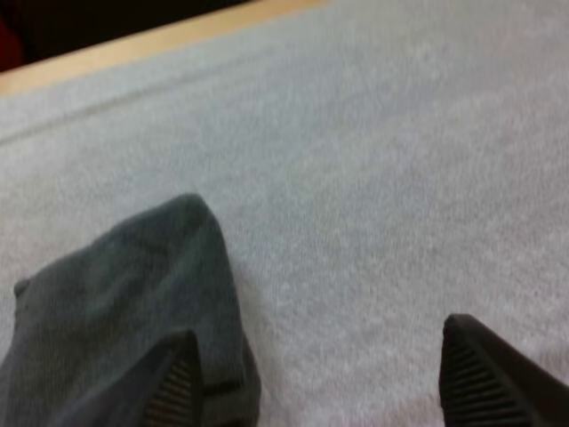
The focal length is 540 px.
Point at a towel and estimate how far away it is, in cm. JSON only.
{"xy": [116, 294], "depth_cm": 30.9}
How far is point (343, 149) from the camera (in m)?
0.44
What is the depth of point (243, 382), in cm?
29.0
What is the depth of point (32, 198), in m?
0.43
